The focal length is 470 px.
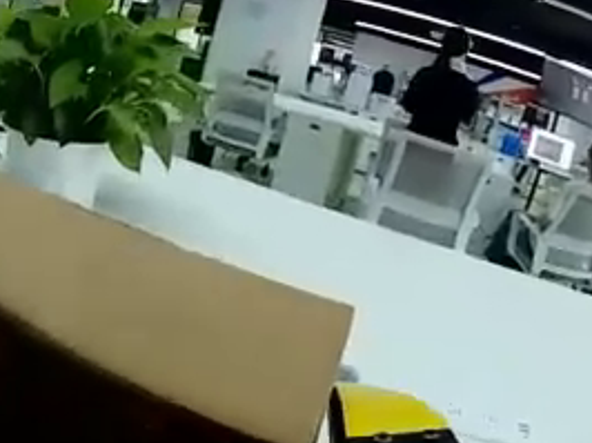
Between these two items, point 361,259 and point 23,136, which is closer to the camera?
point 23,136

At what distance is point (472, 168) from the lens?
6.398 ft

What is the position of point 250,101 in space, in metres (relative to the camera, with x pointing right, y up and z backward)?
(-0.318, 0.833, -3.173)

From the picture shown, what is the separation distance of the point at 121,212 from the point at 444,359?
52.5cm

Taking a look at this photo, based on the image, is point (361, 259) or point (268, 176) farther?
point (268, 176)

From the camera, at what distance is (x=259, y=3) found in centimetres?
490.8

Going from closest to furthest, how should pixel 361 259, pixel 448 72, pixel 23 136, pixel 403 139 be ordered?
pixel 23 136
pixel 361 259
pixel 403 139
pixel 448 72

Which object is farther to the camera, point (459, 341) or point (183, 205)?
point (183, 205)

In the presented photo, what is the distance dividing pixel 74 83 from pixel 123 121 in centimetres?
7.8

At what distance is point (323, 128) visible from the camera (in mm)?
3059

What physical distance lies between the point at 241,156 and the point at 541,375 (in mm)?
2973

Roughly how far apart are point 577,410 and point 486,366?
0.138m

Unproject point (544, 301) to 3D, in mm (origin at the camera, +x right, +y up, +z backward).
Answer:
(473, -162, -801)

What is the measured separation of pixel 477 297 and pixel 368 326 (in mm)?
273

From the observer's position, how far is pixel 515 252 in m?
2.452

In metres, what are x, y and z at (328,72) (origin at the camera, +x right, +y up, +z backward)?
(0.380, 1.741, -5.285)

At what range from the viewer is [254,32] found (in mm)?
4977

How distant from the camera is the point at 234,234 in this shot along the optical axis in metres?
0.757

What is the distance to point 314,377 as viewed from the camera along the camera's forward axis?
3.72 inches

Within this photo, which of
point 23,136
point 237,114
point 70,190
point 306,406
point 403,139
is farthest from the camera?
point 237,114

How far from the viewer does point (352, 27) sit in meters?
5.233

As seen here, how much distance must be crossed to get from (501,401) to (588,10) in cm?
515.7

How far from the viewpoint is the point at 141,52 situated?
564mm
